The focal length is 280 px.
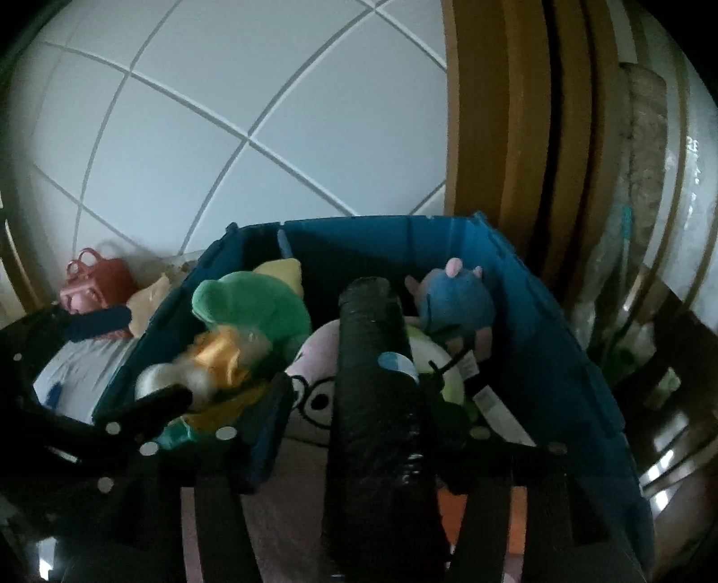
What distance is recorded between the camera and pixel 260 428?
77mm

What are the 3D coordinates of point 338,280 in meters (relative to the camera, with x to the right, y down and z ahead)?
(-0.027, -0.041, 0.452)

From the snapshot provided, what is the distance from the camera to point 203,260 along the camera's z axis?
0.310 meters

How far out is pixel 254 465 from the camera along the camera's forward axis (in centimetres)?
6.5

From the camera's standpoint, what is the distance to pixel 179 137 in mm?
452

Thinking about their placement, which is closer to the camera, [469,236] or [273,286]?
[273,286]

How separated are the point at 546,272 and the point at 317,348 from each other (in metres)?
0.686

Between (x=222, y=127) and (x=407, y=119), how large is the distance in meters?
0.403

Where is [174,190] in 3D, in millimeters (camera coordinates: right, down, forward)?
(-440, -281, 527)

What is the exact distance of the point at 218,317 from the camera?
204 mm

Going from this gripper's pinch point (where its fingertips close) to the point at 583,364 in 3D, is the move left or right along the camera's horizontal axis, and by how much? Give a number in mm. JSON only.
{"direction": "right", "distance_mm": 169}

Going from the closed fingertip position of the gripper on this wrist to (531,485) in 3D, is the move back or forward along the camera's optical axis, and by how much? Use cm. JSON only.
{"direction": "back", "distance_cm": 7.3}

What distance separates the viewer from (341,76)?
0.422m

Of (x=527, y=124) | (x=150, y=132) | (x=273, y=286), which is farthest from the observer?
(x=150, y=132)

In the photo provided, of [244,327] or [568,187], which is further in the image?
[568,187]

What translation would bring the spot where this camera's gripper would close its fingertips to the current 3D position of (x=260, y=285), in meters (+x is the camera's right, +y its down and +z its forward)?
(-0.087, -0.054, 0.112)

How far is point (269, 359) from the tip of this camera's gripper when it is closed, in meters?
0.118

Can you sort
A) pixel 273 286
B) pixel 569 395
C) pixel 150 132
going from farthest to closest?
pixel 150 132 > pixel 273 286 > pixel 569 395

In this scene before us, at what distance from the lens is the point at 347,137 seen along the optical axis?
0.511m

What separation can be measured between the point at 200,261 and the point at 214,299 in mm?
143

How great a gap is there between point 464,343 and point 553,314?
0.317 ft

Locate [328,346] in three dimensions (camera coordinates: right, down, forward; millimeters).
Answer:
(-14, 22, 147)

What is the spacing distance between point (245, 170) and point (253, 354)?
0.498 metres

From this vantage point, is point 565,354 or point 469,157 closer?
point 565,354

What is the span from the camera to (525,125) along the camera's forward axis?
36.9cm

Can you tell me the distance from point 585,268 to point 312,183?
773mm

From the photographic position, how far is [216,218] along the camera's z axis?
1.937 ft
